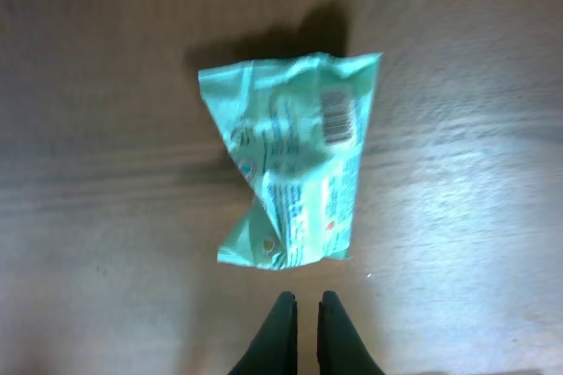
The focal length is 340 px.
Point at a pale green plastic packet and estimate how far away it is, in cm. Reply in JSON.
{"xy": [290, 105], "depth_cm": 15.1}
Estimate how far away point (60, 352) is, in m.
0.320
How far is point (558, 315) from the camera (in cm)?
30.2
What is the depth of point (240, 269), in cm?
25.7
